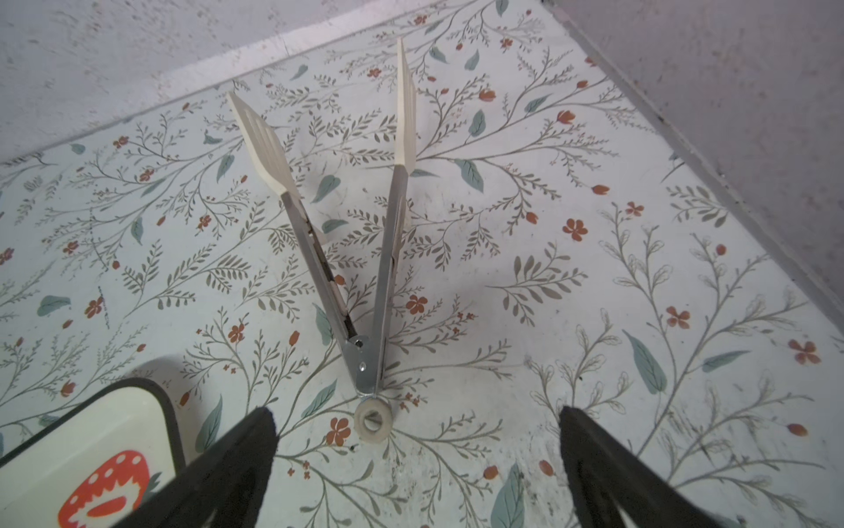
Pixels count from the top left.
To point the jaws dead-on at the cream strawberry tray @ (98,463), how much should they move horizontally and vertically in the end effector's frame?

The gripper should go 21.1 cm left and 11.4 cm down.

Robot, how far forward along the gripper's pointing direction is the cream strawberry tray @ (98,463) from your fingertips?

5.8 cm in the pointing direction.

